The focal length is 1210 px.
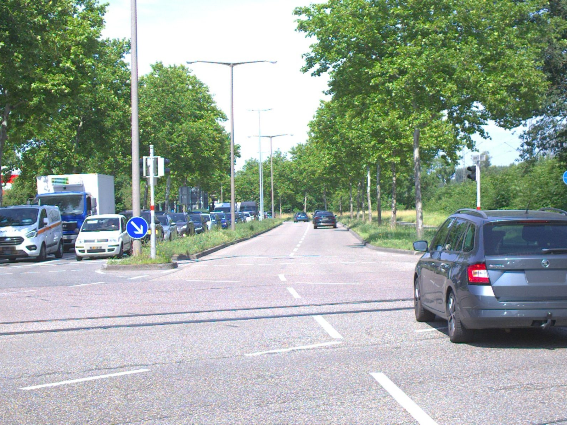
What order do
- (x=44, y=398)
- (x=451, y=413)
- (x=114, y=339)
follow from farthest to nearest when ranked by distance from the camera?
(x=114, y=339) → (x=44, y=398) → (x=451, y=413)

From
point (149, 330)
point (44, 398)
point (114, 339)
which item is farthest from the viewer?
point (149, 330)

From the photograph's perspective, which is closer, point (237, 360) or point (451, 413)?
point (451, 413)

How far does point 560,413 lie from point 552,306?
3.28 m

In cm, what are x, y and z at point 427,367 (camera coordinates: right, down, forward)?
(136, 145, 1144)

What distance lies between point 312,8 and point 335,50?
193cm

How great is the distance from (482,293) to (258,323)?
4159 millimetres

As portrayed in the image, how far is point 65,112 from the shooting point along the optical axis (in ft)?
184

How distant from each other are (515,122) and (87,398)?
128ft

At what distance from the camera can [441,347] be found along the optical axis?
13160mm

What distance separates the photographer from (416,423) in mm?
8424

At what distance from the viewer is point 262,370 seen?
11.2m

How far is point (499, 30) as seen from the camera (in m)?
50.2

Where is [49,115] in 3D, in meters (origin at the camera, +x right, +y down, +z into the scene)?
(-11.02, -4.52, 57.06)

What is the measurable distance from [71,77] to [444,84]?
15.8 m

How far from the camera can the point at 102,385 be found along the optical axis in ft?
33.6

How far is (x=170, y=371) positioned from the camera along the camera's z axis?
1114 centimetres

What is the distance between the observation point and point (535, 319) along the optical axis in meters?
12.0

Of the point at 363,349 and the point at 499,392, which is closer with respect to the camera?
the point at 499,392

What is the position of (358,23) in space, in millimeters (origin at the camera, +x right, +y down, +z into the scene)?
(2924, -7313, 47372)

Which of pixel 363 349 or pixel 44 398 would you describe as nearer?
pixel 44 398

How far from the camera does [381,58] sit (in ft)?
169

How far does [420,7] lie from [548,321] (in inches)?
1415
